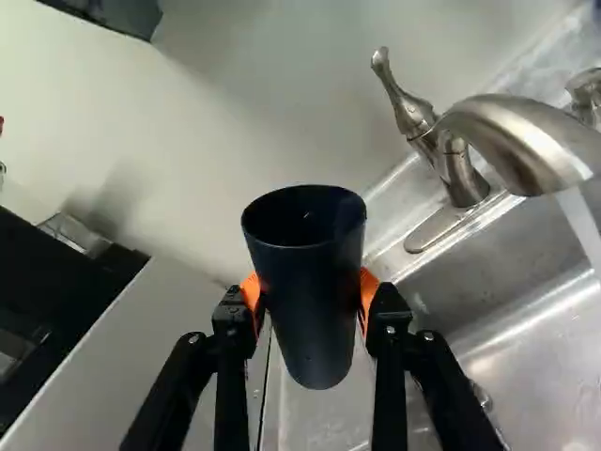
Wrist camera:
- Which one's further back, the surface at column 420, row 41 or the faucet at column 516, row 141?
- I think the surface at column 420, row 41.
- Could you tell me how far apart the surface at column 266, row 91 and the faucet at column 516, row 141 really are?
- Just about 361 millimeters.
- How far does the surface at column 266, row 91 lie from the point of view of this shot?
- The camera is 375 millimeters from the surface at column 266, row 91.
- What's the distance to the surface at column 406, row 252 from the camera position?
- The depth is 416 millimeters.
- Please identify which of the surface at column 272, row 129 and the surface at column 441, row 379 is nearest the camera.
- Closer: the surface at column 441, row 379
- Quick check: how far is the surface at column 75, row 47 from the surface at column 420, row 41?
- Approximately 542 millimeters.
